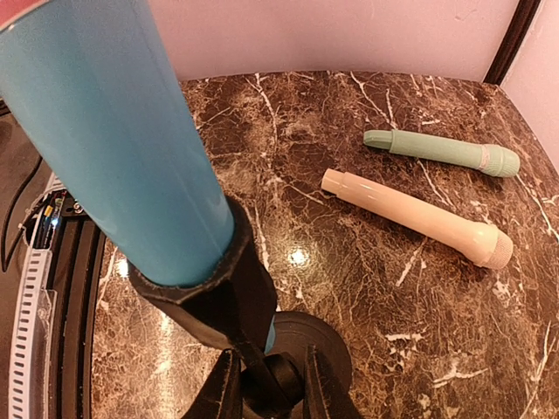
i need to know: does the beige microphone at 410,216 go farther from the camera or closer to the camera when it's moved to the clip at 218,288? -> closer
Answer left or right: which side of the hand is the beige microphone at 410,216 on in the photo? -> right
Gripper fixed: must the clip at 218,288 move left to align with it? -> no
For the beige microphone at 410,216 to reach the clip at 218,288, which vertical direction in the image does it need to move? -> down
